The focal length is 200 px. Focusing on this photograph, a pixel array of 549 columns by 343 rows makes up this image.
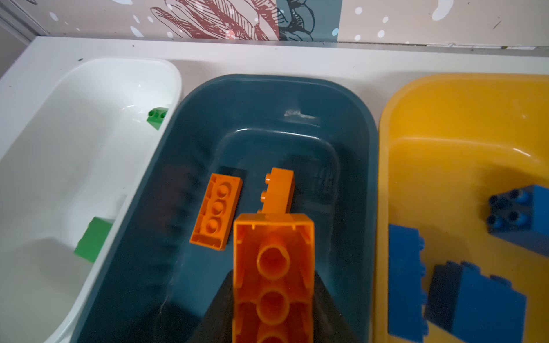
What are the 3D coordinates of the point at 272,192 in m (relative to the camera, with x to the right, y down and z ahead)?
(-0.002, 0.016, 0.164)

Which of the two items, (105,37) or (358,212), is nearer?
(358,212)

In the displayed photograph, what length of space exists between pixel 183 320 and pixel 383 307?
15.9cm

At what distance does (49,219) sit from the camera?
0.718 ft

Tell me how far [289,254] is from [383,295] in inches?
2.47

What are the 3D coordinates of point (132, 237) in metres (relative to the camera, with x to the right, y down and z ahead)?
(-0.104, 0.045, 0.142)

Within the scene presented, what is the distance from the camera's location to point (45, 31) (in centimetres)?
41.8

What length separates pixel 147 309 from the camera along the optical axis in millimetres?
160

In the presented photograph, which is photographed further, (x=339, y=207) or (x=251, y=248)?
(x=339, y=207)

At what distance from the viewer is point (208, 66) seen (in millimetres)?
279

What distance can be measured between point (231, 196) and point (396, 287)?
0.471 ft

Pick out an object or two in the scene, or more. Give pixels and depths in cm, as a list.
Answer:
- held orange brick (274, 252): 7.9 cm

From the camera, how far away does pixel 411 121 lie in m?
0.170

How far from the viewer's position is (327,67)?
0.244 meters

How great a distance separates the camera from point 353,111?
0.486 ft

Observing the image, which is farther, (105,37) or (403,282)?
(105,37)

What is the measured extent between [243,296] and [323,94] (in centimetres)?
14.3

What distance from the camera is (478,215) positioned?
161mm
